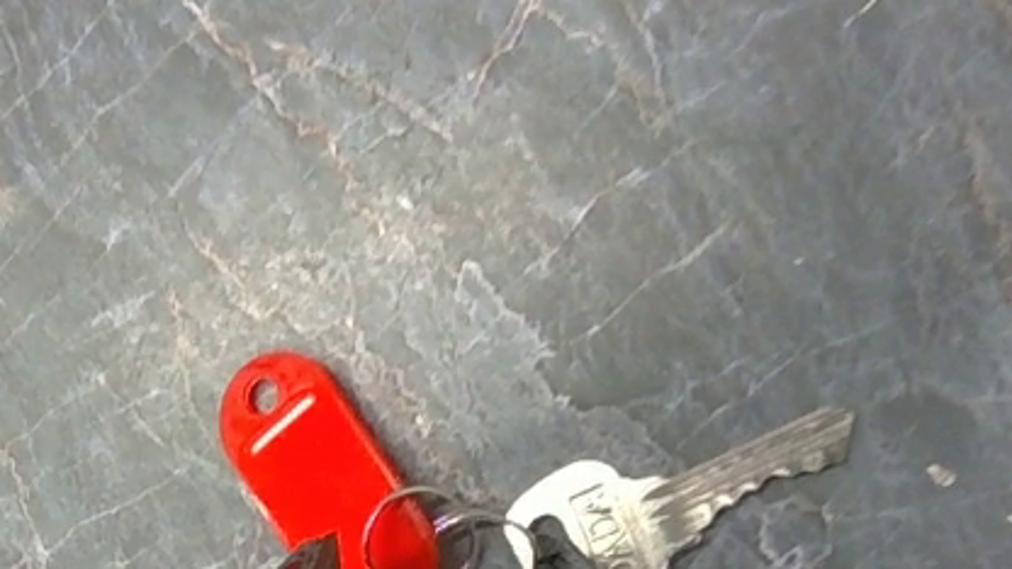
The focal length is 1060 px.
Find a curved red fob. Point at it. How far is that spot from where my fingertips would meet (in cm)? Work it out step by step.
Where the fingertips would meet: pixel (436, 559), depth ≈ 15.0 cm
Curved red fob: pixel (305, 455), depth ≈ 16.7 cm
Forward = object depth - fingertip depth = 16.7 - 15.0 = 1.7 cm
Right of the fingertips ≈ -2.1 cm
Down from the fingertips ≈ -1.4 cm
Distance = √(forward² + right² + down²) = √(1.7² + (-2.1)² + (-1.4)²) = 3.0 cm
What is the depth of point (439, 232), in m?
0.168
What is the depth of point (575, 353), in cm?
16.3
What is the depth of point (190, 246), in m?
0.178
